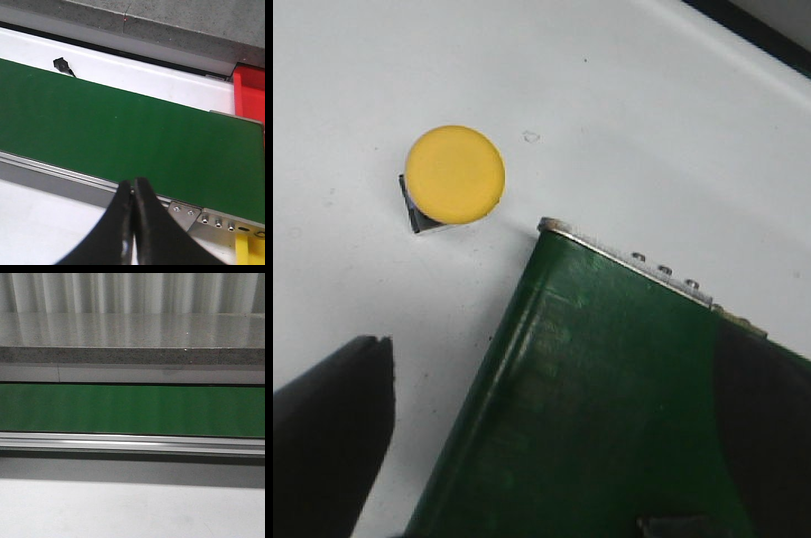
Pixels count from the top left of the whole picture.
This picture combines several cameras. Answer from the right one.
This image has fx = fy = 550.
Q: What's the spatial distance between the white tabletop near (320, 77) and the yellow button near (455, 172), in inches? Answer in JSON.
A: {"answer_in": 4.4}
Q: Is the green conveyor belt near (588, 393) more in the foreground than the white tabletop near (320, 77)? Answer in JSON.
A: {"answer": true}
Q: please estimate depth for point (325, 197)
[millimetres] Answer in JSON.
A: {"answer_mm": 270}
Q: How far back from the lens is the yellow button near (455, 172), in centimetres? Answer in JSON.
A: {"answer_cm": 21.3}
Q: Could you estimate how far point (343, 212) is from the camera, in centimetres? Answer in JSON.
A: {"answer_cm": 27.2}
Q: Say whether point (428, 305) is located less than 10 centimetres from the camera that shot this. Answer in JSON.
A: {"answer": false}
